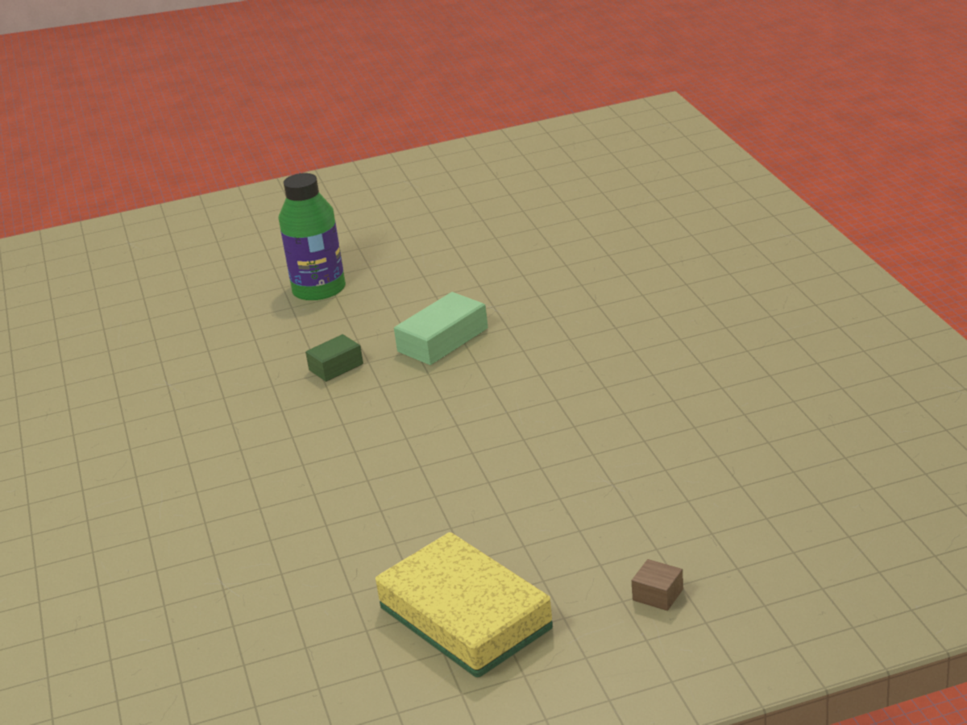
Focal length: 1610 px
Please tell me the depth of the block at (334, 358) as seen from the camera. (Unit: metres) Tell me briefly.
Approximately 1.33 metres.

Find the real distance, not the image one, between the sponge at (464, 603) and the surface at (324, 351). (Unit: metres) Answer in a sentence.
That's roughly 0.36 metres.

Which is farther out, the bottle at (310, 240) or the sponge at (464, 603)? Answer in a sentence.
The bottle, it's more distant.

